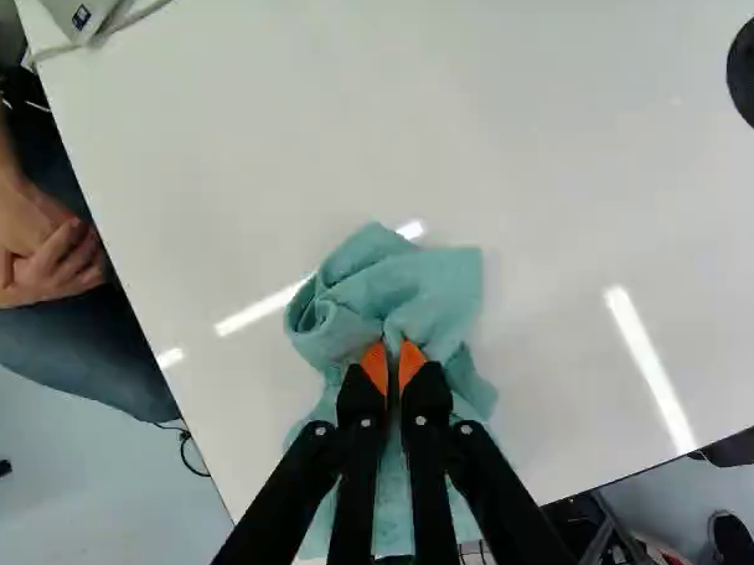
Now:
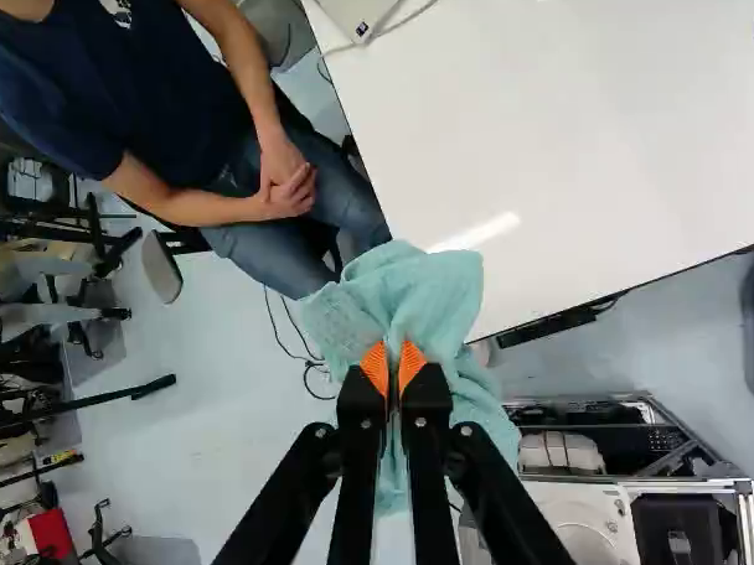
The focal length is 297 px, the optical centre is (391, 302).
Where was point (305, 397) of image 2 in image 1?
[186, 474]
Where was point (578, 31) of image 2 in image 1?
[440, 51]
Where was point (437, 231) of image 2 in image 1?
[241, 387]
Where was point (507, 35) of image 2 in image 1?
[325, 46]
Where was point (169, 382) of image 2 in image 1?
[3, 470]
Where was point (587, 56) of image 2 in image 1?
[456, 99]
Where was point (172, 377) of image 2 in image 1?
[6, 464]
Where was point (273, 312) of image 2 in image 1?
hidden
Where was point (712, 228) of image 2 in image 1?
[661, 411]
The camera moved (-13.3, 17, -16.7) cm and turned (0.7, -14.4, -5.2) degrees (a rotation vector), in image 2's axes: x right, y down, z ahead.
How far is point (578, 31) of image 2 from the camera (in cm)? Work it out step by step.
Match in image 1: (440, 51)
Lens distortion: too large to triangulate
Depth by eye ≈ 35.7 cm
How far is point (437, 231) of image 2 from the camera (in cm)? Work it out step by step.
Match in image 1: (241, 387)
Lens distortion: small
With the camera's turn undone = (241, 387) rotated by (-0.7, 14.4, 5.2) degrees = (319, 374)
Parallax in y = 374 - 231 = 143 px
Pixels from centre = 374 - 302 = 72 px
Depth = (focal length · move down - pixels from centre · move ahead) / parallax = (297 · 17 - 72 · (-16.7)) / 143 = (5049 - (-1202.4)) / 143 = 6251.4 / 143 = 43.7 cm
